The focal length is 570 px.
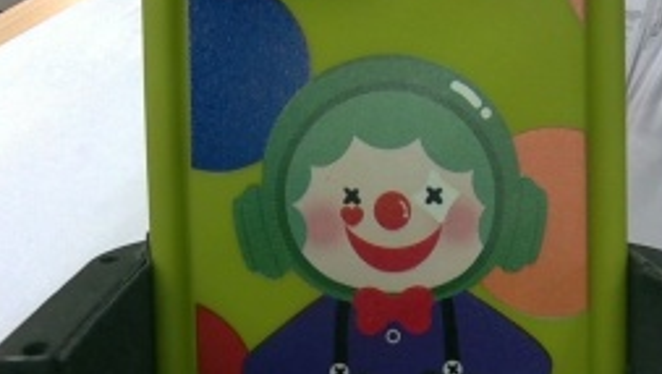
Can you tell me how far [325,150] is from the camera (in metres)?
0.082

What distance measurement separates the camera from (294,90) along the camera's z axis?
0.271 ft

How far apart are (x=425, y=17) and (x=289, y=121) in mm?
24

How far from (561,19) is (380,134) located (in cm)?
3.1

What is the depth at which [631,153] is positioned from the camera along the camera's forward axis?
0.788 ft

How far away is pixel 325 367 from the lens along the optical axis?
0.082m

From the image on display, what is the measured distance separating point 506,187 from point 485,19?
2.4cm

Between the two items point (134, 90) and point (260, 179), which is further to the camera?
point (134, 90)

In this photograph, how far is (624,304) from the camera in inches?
3.21

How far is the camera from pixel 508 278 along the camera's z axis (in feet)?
0.269

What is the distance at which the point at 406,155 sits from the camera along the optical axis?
0.269 feet

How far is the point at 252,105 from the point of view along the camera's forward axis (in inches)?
3.27

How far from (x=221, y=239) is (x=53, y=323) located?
0.025 meters

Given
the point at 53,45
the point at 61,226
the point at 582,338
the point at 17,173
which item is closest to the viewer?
the point at 582,338

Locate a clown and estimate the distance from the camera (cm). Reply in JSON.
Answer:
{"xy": [388, 299], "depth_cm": 8.2}

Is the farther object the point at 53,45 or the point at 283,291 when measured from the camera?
the point at 53,45

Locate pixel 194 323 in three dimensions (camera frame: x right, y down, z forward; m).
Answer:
(-0.020, 0.020, 0.083)

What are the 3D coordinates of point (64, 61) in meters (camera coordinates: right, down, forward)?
(-0.163, -0.076, 0.355)
